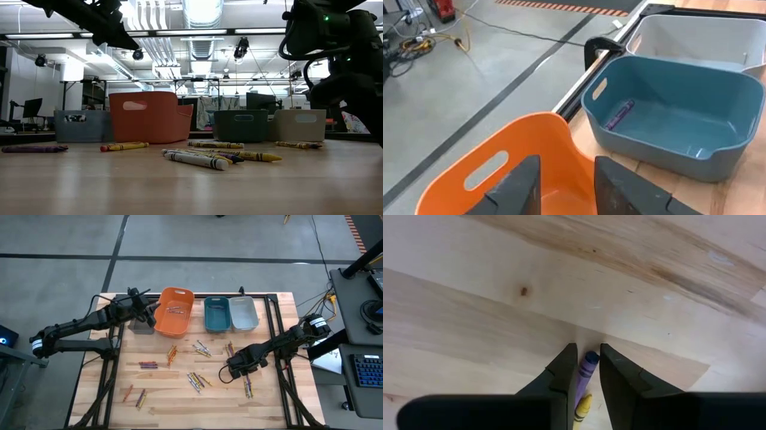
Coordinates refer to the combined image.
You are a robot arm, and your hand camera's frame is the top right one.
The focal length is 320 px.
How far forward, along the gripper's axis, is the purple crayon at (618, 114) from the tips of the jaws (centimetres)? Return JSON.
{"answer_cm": 37.4}

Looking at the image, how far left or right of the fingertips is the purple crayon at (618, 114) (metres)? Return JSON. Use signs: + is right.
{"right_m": 0.112}

